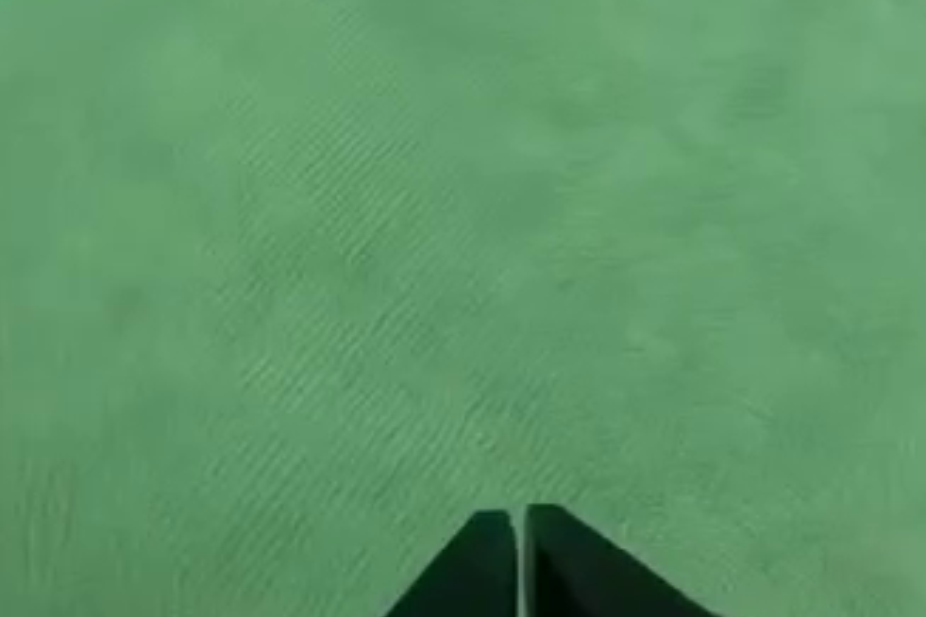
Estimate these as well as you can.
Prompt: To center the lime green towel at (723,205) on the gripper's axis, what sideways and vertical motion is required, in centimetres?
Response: Adjust 5.5 cm right and 2.4 cm up.

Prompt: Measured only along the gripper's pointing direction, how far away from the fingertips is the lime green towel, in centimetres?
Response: Still 10.9 cm.

